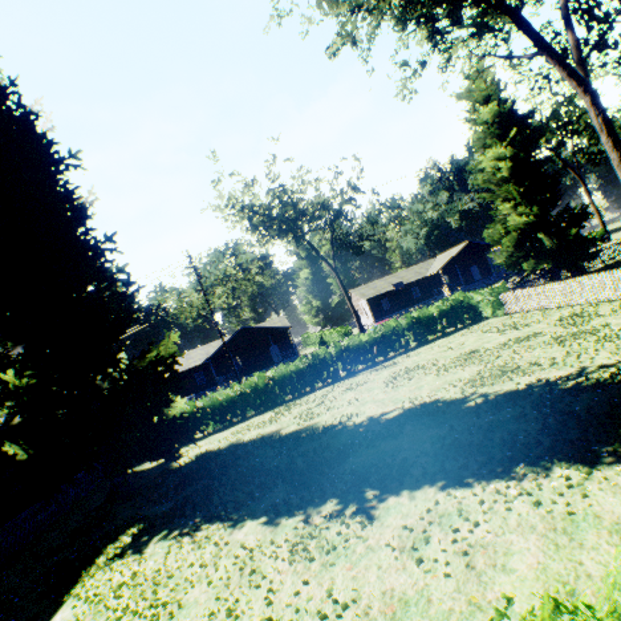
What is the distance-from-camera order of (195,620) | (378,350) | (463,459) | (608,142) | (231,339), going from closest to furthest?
(195,620)
(463,459)
(608,142)
(378,350)
(231,339)

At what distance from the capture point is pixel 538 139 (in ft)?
90.8

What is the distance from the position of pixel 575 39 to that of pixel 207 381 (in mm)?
49233

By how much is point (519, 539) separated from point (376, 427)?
779cm

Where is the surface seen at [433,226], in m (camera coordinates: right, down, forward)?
(22.19, -14.98, 75.49)

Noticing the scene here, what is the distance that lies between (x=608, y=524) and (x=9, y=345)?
19.4 metres

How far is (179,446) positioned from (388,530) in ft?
67.9

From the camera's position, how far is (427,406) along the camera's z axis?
13322 mm

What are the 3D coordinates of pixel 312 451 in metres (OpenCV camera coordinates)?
(0.10, 4.56, 13.52)

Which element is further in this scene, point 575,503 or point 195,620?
point 195,620

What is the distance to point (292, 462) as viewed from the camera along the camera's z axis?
1309 cm

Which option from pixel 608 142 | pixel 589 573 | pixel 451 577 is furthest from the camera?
pixel 608 142

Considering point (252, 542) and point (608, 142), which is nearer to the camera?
point (252, 542)

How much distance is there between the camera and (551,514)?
5814 mm

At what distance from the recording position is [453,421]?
11106mm

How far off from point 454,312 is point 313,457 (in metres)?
18.1

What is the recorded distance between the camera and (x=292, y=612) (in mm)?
6063

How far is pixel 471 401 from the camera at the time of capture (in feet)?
39.7

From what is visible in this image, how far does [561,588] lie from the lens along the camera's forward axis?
4.51 metres

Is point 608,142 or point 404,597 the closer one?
point 404,597

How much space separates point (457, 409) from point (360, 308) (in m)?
54.8

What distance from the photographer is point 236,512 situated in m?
10.9

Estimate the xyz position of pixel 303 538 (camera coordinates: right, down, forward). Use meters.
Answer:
(-0.12, 4.42, 8.11)
